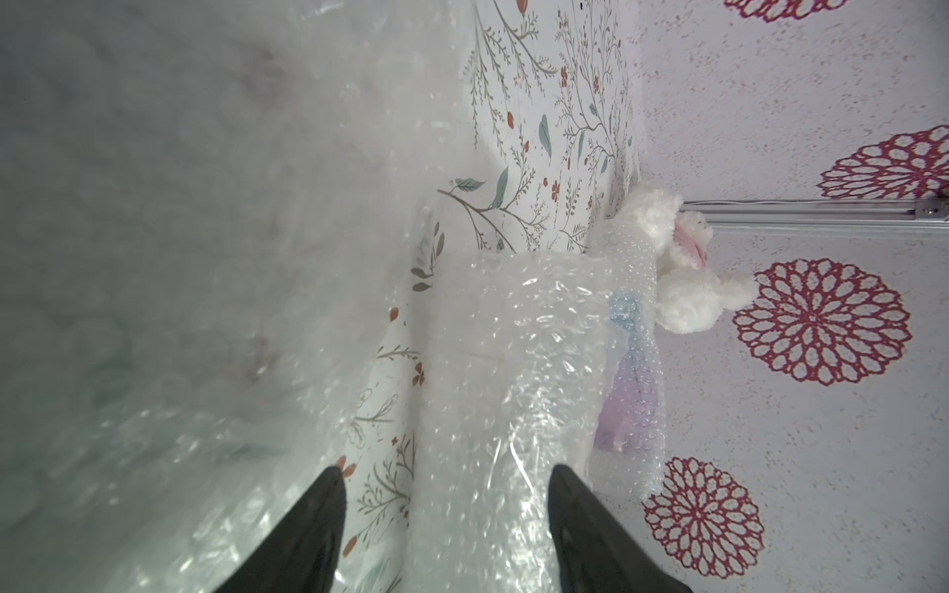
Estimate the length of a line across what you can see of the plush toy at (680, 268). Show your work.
True span ≈ 15.7 cm
Edge pixels: (626, 200), (718, 316)
Span in pixels = √((718 − 626)² + (316 − 200)²) = 148 px
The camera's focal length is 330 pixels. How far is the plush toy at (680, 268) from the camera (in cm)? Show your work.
Distance = focal length × true span / span in pixels = 330 × 15.7 / 148 = 35.0 cm
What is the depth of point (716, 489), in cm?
57.8
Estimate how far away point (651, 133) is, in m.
0.555
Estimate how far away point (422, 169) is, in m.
0.142
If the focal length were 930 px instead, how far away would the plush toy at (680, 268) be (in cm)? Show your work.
Distance = focal length × true span / span in pixels = 930 × 15.7 / 148 = 98.7 cm
